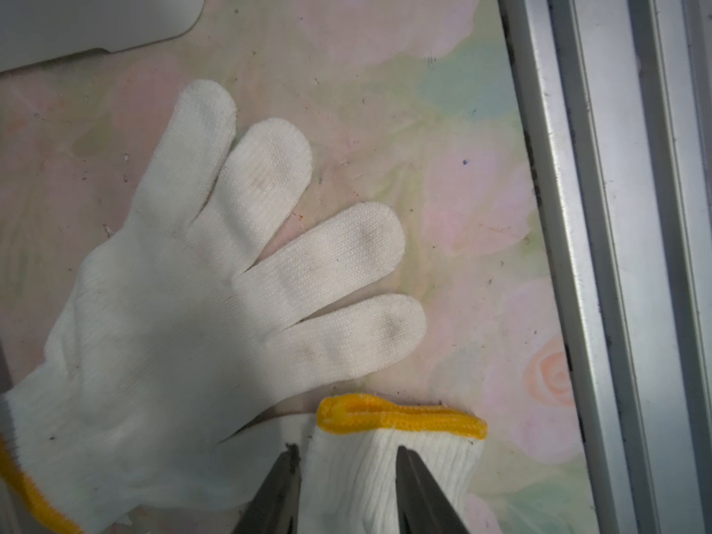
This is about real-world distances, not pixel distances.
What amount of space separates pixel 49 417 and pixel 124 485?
0.044m

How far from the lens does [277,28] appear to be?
12.4cm

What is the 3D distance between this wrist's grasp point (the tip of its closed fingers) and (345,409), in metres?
0.024

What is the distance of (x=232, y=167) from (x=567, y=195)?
139 millimetres

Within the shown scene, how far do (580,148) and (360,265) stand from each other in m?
0.103

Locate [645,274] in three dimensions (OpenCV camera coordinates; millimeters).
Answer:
(125, 3, 133)

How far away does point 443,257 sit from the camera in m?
0.130

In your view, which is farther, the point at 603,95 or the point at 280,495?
the point at 603,95

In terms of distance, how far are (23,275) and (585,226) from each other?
246 mm

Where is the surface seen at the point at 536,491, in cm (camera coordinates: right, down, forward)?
(8.5, 9.9, 13.7)

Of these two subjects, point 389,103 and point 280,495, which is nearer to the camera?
point 280,495

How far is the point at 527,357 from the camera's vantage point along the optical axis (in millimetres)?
134

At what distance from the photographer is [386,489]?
0.362ft

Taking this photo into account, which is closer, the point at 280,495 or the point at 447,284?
the point at 280,495

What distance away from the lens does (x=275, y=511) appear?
0.208 ft

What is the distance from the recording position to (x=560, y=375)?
13.4 cm

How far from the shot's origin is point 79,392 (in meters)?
0.125

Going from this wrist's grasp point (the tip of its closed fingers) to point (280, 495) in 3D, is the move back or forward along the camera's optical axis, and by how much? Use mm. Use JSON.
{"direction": "back", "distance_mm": 23}

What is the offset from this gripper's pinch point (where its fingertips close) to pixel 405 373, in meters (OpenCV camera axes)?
(0.025, -0.011, 0.040)

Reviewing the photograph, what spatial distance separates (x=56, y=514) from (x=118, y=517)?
3.0 centimetres

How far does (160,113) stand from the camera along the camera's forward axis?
12.5 cm

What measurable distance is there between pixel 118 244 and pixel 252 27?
10.0 cm

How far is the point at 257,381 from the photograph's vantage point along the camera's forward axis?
12.4 cm

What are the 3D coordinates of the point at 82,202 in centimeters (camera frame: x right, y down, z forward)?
(-11.7, -2.6, 12.6)

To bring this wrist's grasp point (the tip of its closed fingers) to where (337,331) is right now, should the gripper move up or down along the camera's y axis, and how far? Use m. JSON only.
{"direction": "up", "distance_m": 0.030}
